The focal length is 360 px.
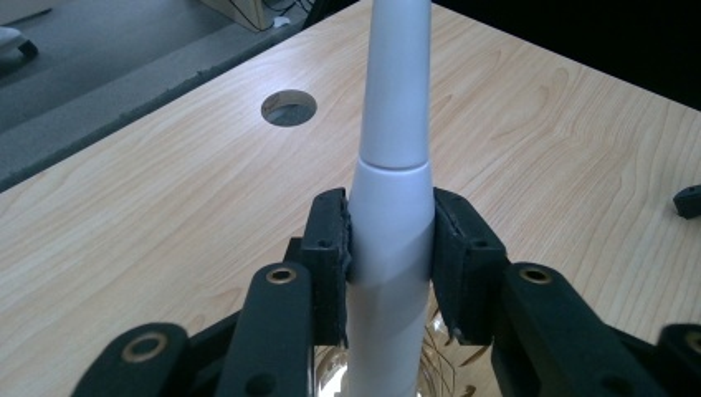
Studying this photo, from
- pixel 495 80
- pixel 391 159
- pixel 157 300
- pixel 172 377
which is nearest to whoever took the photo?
pixel 172 377

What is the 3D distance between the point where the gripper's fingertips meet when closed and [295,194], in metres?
0.16

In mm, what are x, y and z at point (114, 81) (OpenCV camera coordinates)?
(-859, -426, 1296)

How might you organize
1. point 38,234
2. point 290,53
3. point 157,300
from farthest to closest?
point 290,53
point 38,234
point 157,300

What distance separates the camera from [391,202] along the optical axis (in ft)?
0.27

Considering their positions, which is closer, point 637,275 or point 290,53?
point 637,275

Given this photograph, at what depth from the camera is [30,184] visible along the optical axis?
267 mm

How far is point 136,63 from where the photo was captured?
1.36m

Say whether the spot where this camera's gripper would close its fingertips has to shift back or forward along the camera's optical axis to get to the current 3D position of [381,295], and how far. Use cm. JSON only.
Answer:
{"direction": "back", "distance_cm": 2.4}

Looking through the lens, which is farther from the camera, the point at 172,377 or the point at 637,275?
the point at 637,275

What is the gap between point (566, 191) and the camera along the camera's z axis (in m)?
0.27

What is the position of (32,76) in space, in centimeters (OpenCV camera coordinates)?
(-117.1, -44.8, 130.9)

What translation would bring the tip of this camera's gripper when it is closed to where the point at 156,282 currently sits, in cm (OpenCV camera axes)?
(-13.1, 4.5, 11.0)

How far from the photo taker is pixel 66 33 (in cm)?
147.6

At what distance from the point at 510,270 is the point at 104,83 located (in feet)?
5.22

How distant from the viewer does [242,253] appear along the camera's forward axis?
23.5cm

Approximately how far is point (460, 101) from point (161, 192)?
0.857ft

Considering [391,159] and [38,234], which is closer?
[391,159]

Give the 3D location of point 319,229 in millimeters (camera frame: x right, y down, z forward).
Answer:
(-7, 7, 82)

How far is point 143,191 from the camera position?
10.41 inches

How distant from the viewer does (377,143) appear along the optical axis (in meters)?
0.08

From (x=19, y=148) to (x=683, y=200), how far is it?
1539 mm

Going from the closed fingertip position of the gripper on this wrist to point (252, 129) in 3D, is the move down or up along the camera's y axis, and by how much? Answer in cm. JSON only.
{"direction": "up", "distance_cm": 6.5}

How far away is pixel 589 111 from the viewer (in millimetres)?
319

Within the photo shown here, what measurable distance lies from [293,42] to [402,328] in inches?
14.08

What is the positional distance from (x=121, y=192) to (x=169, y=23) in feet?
5.21

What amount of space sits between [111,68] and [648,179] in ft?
5.34
